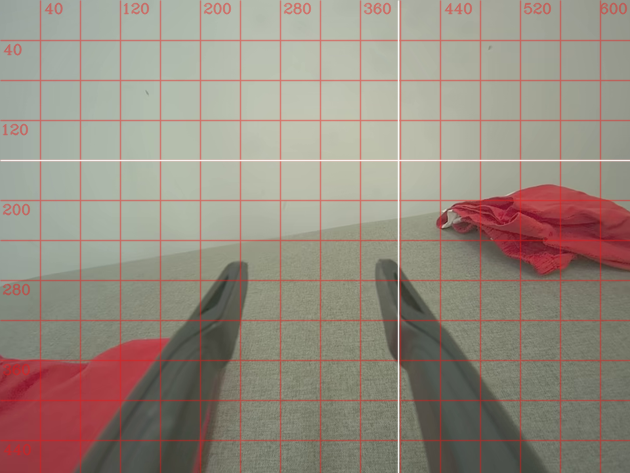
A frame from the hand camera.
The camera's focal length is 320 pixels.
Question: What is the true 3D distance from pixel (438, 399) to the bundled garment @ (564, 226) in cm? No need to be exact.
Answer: 30 centimeters

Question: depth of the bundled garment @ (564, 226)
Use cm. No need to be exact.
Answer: 28 centimeters

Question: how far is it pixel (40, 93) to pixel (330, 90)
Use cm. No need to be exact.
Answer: 53 centimeters

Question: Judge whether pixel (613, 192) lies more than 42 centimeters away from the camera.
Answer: Yes

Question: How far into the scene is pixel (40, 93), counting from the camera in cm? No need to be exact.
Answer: 60 centimeters

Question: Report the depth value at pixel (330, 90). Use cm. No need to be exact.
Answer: 57 centimeters

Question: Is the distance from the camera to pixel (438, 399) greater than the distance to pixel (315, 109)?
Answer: No

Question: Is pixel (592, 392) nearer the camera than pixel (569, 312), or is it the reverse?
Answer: Pixel (592, 392)

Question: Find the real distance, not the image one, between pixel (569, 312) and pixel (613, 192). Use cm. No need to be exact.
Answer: 54 centimeters

